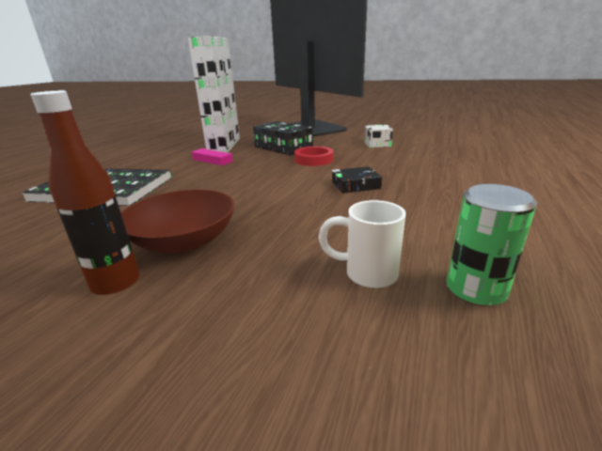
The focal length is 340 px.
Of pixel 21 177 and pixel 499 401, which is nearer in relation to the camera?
pixel 499 401

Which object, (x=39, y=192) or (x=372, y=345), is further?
(x=39, y=192)

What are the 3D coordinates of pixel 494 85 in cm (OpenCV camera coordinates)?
(125.8, -90.9, 222.3)

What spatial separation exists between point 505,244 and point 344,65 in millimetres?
821

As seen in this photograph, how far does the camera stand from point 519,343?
33.0 centimetres

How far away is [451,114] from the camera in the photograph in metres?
1.40

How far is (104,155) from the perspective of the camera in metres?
1.01

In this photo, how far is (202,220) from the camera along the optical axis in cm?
57.7

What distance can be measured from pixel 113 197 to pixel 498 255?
0.42 metres

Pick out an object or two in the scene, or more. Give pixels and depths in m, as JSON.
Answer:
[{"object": "can", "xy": [489, 242], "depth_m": 0.341}, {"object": "monitor", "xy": [320, 52], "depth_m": 1.078}, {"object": "box", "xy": [214, 91], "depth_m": 0.901}]

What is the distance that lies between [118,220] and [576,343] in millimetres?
502

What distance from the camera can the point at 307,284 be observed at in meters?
0.42

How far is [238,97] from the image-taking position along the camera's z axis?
7.160 feet

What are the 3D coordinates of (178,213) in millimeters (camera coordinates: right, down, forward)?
(-209, -20, 582)

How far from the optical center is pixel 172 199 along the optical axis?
22.94 inches

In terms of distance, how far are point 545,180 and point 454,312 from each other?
1.674 ft

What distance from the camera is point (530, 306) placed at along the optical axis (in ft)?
1.23

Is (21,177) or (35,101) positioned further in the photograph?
(21,177)
